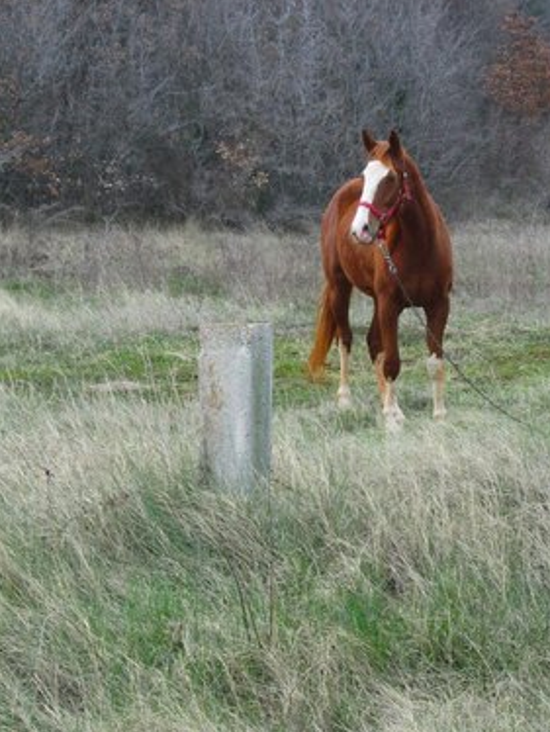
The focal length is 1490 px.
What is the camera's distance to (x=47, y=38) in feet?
91.3

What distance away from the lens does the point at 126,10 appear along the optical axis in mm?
30736

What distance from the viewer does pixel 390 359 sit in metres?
9.58

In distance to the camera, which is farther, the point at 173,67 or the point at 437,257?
the point at 173,67

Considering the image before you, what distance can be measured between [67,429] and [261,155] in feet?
77.3

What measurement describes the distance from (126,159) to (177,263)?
1021cm

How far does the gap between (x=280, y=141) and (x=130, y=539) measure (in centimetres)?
2521

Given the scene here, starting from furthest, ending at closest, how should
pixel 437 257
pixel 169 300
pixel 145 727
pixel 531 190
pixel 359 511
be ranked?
pixel 531 190 > pixel 169 300 > pixel 437 257 > pixel 359 511 > pixel 145 727

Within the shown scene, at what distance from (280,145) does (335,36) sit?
3816mm

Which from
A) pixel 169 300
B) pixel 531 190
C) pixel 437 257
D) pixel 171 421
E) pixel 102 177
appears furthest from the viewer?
pixel 531 190

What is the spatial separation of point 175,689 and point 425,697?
0.75 meters

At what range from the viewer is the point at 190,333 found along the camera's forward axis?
13331mm

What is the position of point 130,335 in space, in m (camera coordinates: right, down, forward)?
(-1.27, -0.27, 13.10)

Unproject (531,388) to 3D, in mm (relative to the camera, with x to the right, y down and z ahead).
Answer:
(1782, 156, 10371)

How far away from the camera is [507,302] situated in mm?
16076

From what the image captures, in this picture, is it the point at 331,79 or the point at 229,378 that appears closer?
the point at 229,378

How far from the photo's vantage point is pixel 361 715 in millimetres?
4363

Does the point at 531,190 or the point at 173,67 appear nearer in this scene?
the point at 173,67

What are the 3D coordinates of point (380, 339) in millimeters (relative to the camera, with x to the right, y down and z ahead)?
(730, -183, 10292)

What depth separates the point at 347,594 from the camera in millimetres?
5203

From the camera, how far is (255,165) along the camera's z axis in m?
30.1

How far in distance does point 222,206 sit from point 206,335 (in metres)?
24.4

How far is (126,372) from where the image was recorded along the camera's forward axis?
1118 centimetres
